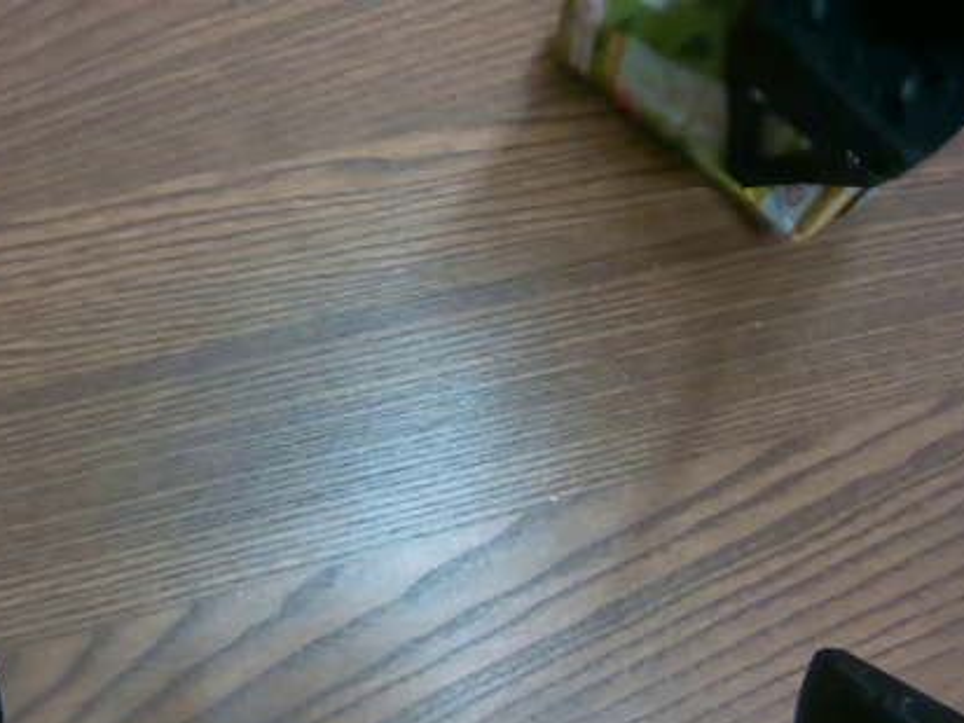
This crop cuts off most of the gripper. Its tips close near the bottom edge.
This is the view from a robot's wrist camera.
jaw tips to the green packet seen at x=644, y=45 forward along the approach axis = 249 millimeters
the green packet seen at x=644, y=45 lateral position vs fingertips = Right: 99 millimeters
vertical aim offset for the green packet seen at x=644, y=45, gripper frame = Up: 75 millimeters
